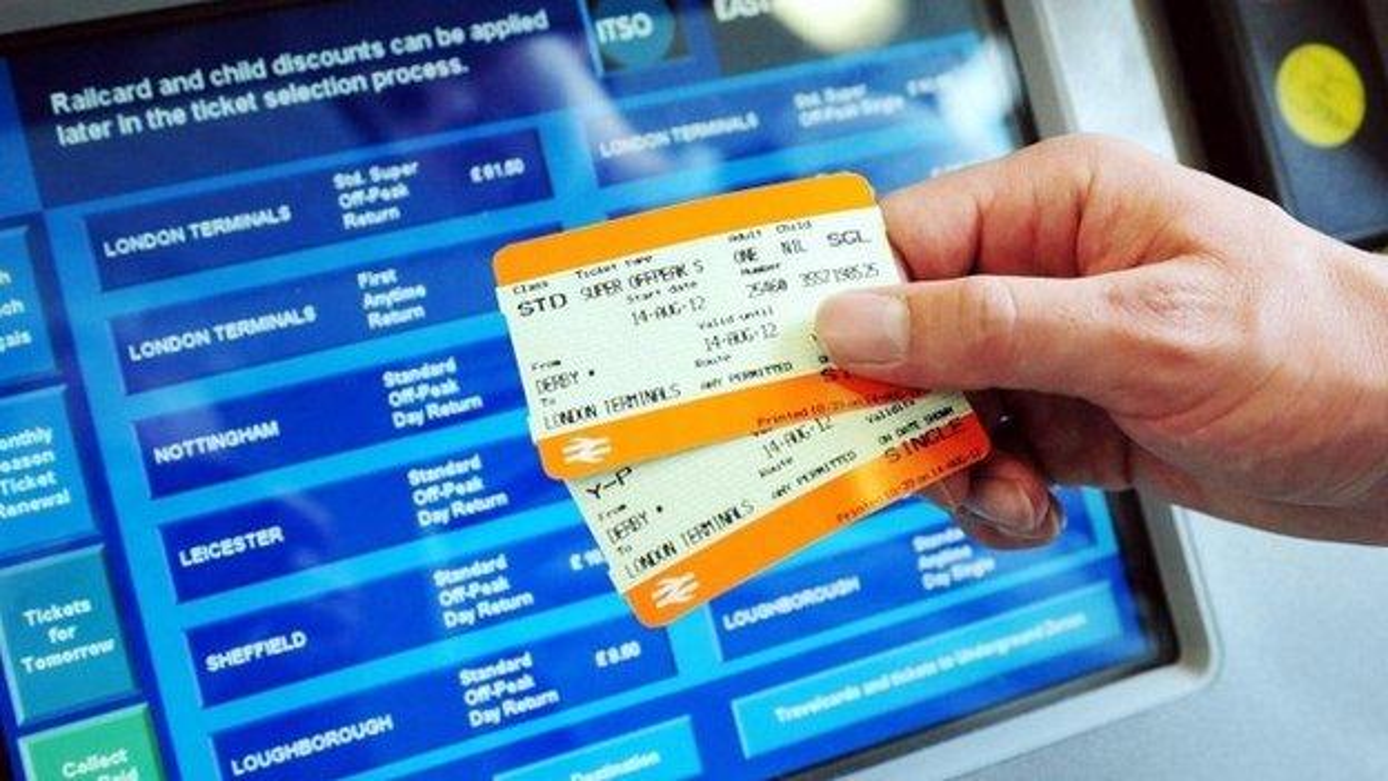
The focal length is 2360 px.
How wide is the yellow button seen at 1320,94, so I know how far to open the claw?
~4.0 centimeters
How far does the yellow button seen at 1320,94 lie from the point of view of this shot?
~88.1 centimeters
